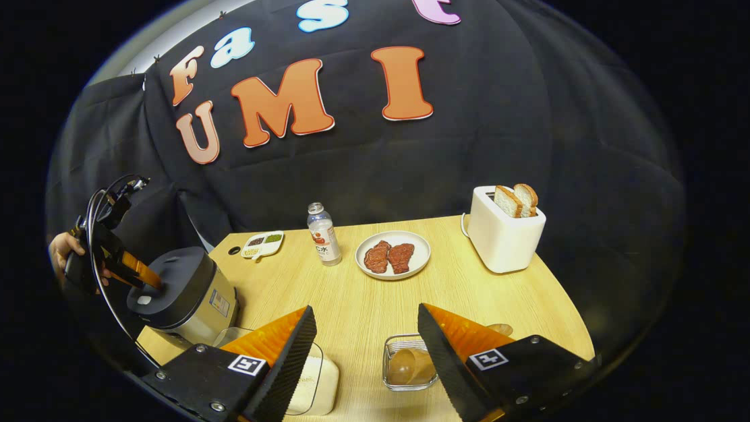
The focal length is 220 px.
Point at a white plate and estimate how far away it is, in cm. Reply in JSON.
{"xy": [396, 238], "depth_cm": 63.6}
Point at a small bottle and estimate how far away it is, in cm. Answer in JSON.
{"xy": [319, 221], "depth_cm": 53.3}
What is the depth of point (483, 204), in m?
0.470
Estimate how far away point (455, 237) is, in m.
0.606
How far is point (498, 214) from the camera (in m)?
0.392
